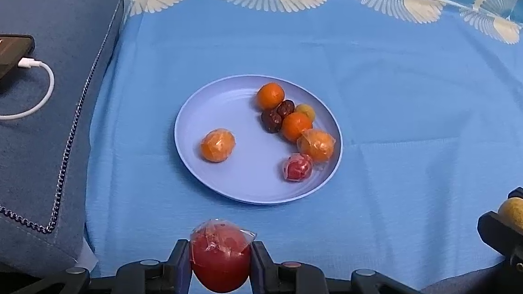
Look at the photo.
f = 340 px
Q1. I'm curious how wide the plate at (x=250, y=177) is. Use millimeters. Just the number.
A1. 196

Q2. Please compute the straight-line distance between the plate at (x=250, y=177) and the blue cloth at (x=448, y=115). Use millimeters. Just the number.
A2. 340

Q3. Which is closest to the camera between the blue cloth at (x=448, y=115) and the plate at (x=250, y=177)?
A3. plate

